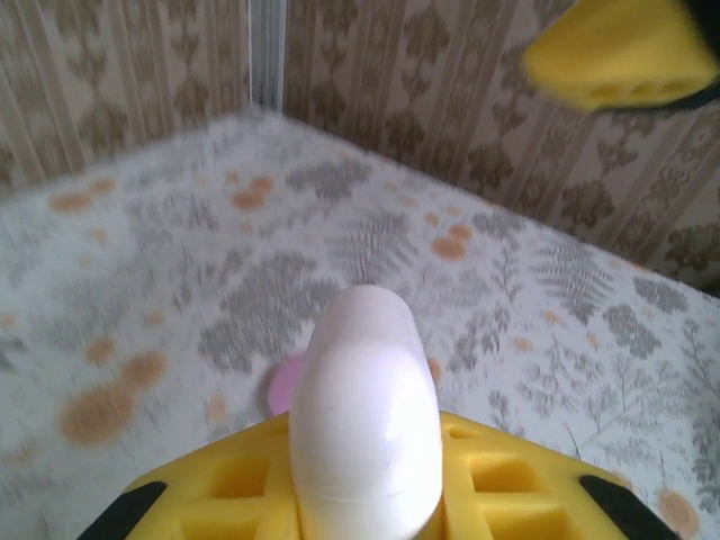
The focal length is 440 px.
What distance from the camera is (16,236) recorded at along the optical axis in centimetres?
40.9

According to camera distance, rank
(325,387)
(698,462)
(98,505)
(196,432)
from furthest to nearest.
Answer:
(698,462), (196,432), (98,505), (325,387)

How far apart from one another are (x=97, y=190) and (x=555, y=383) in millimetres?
507

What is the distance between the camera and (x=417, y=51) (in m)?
0.598

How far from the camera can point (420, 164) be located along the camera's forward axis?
0.690 metres

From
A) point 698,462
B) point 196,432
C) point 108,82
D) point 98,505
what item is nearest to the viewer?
point 98,505

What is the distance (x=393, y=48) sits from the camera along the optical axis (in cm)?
61.4

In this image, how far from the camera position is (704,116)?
1.560ft

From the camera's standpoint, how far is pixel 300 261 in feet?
1.458

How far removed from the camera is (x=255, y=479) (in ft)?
0.228

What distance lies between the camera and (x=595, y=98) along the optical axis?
0.166 metres

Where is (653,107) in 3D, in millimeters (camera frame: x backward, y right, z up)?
(-170, 113, 64)

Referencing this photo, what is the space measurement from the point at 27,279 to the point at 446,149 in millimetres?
533

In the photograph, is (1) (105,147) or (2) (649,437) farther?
(1) (105,147)

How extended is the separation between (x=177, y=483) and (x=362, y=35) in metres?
0.673

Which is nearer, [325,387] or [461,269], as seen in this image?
[325,387]

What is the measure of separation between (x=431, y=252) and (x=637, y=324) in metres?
0.226

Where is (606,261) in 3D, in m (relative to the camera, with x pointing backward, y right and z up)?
(-0.530, 0.296, 0.011)

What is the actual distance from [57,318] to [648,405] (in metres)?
0.499

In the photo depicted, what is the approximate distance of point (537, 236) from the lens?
0.546 meters

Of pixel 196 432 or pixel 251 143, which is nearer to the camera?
pixel 196 432

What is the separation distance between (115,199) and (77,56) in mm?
167

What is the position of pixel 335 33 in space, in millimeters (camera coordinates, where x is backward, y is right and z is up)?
(-645, -42, 352)
